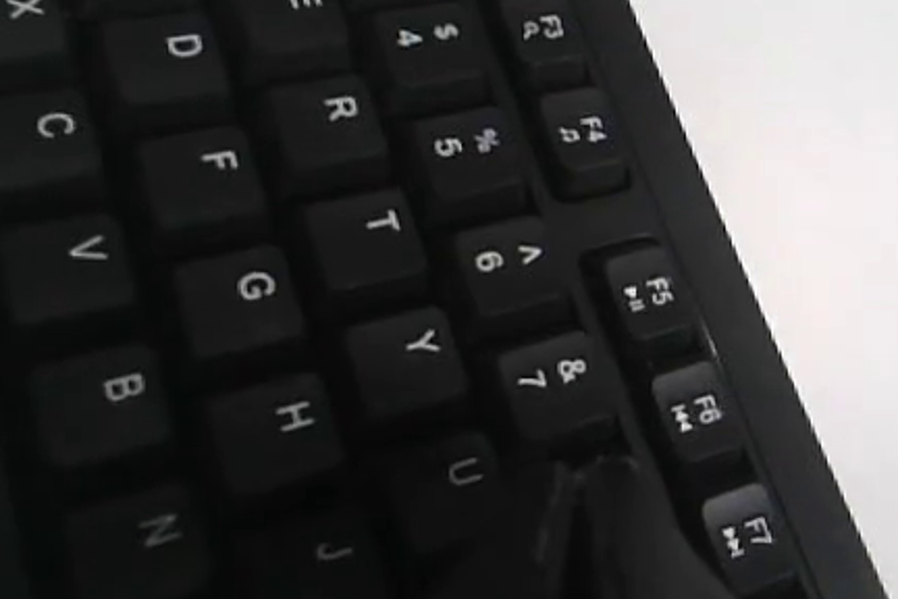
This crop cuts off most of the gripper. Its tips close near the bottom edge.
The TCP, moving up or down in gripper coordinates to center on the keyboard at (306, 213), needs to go 0.035 m up.
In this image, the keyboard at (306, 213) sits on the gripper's left.
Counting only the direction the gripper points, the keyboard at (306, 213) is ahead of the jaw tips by 0.039 m.
